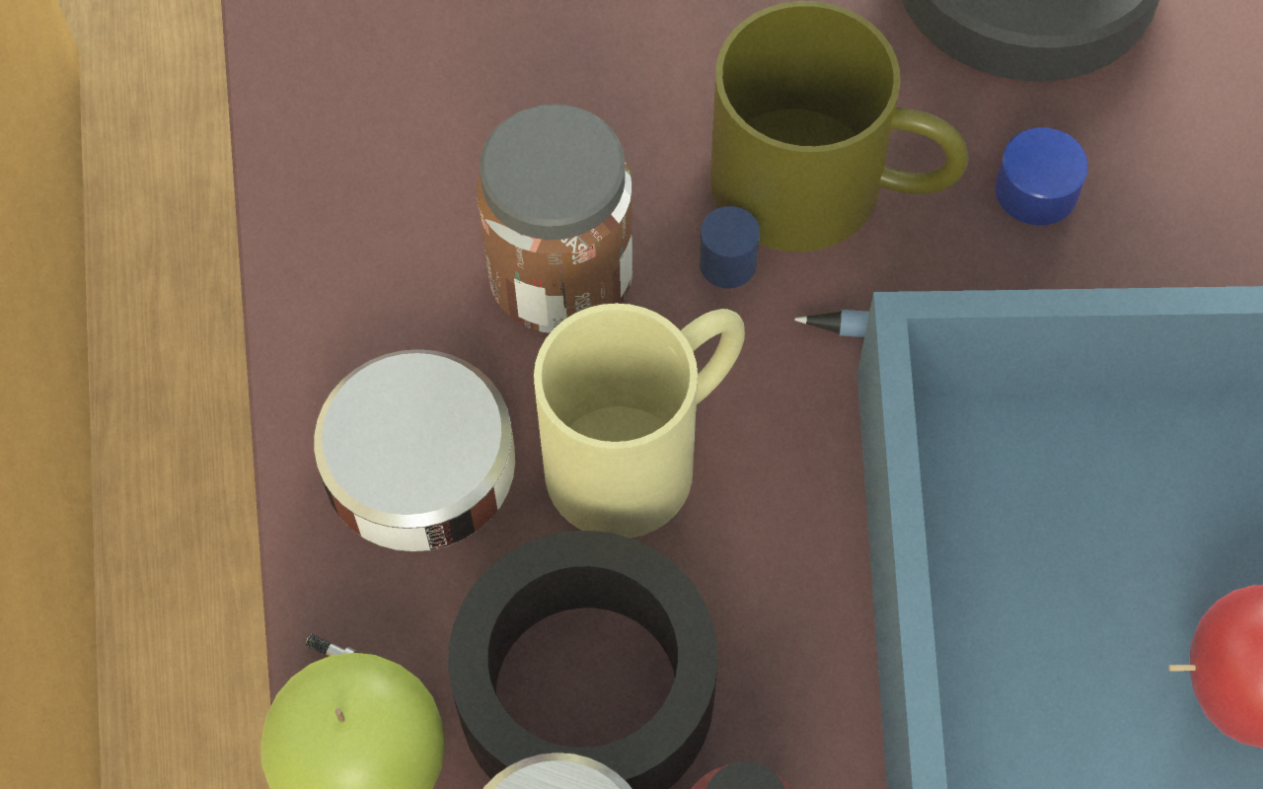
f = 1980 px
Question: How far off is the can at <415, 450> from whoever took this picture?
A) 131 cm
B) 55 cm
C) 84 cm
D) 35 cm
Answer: C

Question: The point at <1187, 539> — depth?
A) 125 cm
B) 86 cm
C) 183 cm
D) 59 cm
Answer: B

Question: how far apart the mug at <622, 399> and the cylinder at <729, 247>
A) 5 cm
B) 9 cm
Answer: B

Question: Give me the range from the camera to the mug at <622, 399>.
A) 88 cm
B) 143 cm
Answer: A

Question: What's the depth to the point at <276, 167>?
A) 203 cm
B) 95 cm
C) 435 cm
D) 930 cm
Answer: B

